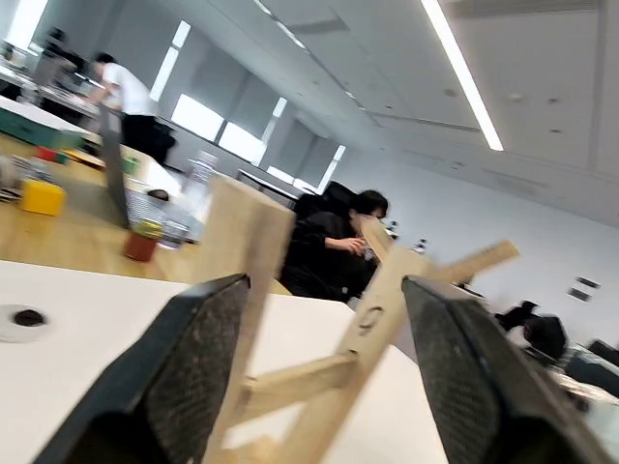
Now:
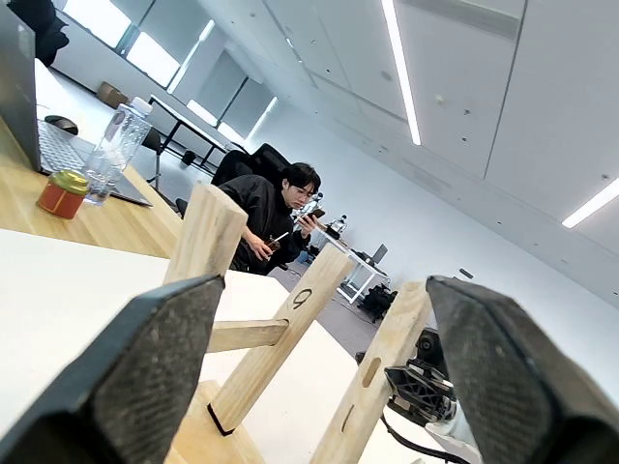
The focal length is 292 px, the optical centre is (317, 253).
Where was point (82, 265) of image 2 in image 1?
[148, 298]
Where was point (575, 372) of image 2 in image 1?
on the gripper
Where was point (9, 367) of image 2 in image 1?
[49, 392]
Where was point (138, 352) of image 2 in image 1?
on the gripper
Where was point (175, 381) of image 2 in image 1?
on the gripper
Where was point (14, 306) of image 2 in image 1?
[73, 335]
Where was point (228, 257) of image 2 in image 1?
moved
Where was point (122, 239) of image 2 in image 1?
[192, 276]
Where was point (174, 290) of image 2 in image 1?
on the gripper
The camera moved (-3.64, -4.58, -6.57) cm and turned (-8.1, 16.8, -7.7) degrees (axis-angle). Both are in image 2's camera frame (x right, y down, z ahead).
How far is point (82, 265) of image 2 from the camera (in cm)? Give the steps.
Match in image 1: (148, 298)
Lens distortion: small
With the camera's turn undone = (148, 298) rotated by (8.1, -16.8, 7.7) degrees = (4, 227)
Parallax in x = 4 − 82 = -78 px
Pixels from centre = 4 − 317 = -313 px
Depth = (focal length × move right − pixels from centre × move ahead) / parallax = (292 × (-3.64) − (-313) × (-6.57)) / (-78) = (-1062.88 − 2056.41) / (-78) = -3119.29 / (-78) = 40.0 cm
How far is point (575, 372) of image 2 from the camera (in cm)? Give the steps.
Match in image 1: it moves with the camera, so can't triangulate
Estimated depth ≈ 5.0 cm
